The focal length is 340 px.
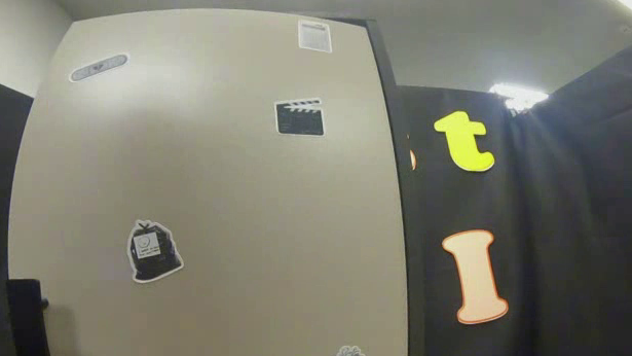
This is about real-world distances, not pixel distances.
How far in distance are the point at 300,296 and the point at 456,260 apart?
73.8cm

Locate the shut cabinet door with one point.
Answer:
[233, 296]

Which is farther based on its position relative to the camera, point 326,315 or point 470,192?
point 470,192

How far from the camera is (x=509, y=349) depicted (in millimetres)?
682

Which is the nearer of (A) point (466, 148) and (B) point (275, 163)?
(B) point (275, 163)

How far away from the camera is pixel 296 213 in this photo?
0.257 metres

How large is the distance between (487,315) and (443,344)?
16.7 cm

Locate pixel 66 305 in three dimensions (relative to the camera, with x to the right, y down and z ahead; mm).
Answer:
(-174, 86, 161)

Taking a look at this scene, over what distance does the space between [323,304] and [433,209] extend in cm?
76.6

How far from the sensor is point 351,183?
0.288m

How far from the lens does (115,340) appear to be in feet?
0.541

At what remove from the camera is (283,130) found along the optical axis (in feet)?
0.929

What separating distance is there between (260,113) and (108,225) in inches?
6.37

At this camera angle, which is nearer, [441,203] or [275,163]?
[275,163]

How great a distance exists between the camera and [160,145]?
23.6 cm

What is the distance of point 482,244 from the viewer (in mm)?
860

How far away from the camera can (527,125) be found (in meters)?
1.053

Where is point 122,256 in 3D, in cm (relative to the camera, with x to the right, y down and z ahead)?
(-13.4, 5.4, 19.2)
